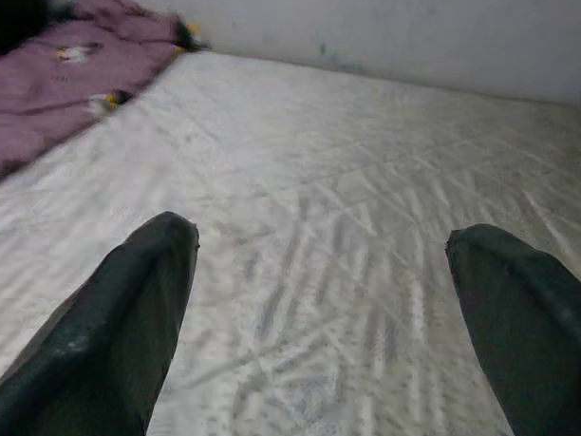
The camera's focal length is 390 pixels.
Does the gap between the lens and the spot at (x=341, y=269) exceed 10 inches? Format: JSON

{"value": true}

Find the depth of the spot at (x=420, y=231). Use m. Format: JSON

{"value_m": 0.667}

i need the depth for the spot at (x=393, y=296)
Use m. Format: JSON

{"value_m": 0.553}

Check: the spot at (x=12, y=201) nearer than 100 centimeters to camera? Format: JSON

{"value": true}

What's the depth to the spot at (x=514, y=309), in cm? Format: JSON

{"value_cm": 7.4}

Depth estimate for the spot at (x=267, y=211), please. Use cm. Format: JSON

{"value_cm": 67.5}

